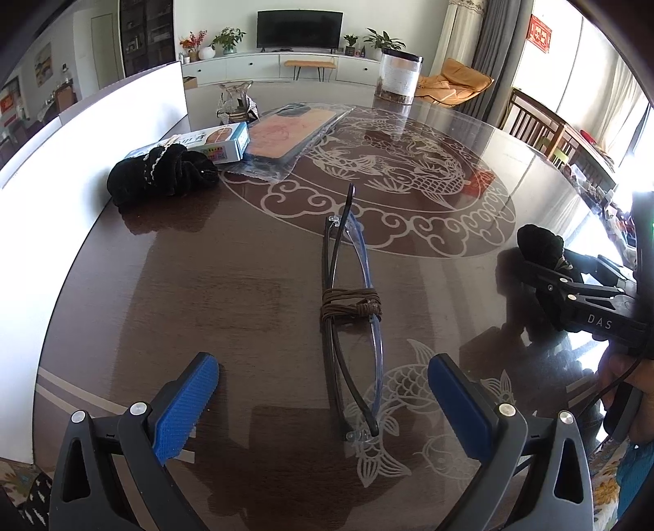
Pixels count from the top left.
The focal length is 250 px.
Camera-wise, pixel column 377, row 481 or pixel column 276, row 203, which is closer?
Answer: pixel column 377, row 481
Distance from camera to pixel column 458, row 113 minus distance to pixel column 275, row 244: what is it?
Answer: 30.7 centimetres
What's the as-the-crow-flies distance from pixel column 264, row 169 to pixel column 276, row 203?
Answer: 4.7 centimetres
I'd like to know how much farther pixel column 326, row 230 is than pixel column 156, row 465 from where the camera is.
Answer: 13.2 centimetres
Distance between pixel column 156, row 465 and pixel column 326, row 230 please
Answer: 16.2 centimetres
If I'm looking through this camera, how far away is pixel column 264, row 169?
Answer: 20.5 centimetres
